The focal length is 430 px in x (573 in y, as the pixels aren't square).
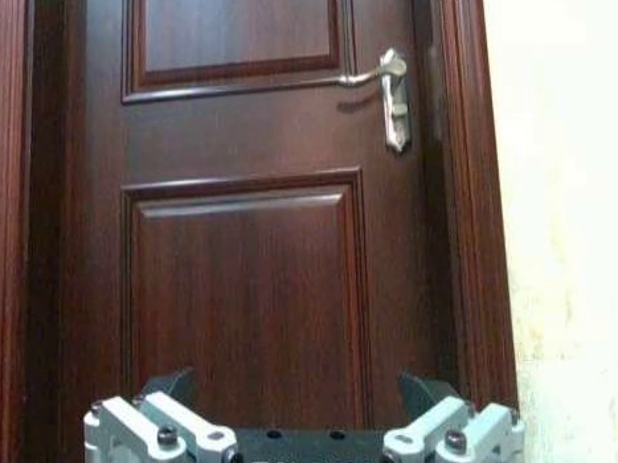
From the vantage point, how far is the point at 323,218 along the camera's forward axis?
787mm

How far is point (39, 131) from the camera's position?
0.721m

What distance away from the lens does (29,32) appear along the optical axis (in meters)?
0.714

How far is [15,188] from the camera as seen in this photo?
26.48 inches

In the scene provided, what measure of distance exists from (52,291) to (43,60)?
1.034ft

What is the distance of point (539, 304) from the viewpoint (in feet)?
2.212

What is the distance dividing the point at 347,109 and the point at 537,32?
318mm

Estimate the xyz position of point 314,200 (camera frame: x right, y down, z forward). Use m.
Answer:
(0.009, -0.042, 0.791)

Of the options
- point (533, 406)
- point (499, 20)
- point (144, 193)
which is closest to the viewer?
point (533, 406)

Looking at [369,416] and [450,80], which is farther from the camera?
[369,416]

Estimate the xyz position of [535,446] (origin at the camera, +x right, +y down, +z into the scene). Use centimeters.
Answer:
(33.0, 23.7, 64.9)

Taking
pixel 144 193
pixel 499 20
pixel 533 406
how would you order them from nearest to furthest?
pixel 533 406 → pixel 499 20 → pixel 144 193

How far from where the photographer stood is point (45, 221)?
0.724m

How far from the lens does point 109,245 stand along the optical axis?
0.775 meters

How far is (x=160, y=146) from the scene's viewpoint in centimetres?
79.9

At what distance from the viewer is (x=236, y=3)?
2.737 feet

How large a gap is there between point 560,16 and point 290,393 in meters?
0.648

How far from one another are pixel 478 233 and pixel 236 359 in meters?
0.431

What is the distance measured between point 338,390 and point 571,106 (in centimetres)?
51.2

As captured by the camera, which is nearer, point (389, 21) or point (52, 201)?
point (52, 201)

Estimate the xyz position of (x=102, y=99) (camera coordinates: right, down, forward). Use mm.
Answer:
(-402, -192, 806)

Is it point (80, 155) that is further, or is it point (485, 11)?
point (80, 155)

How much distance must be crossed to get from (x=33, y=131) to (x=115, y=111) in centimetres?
14.9
